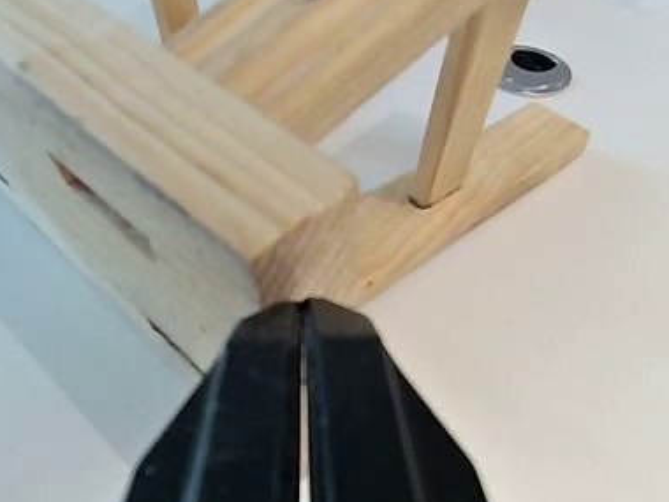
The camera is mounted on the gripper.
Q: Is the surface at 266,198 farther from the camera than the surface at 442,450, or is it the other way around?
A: The surface at 266,198.
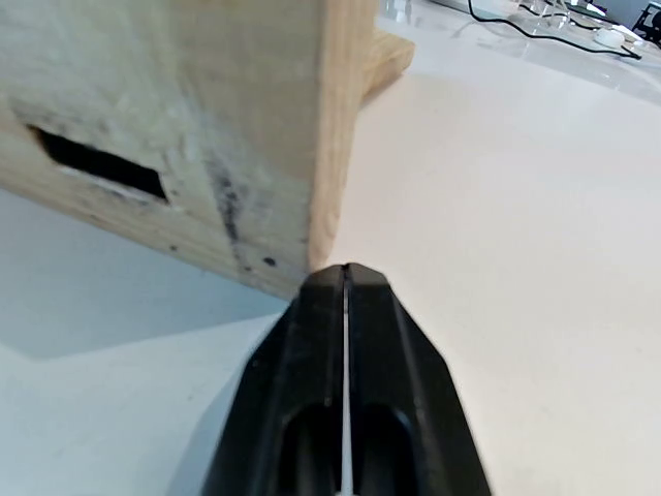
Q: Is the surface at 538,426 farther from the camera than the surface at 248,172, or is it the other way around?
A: The surface at 538,426.
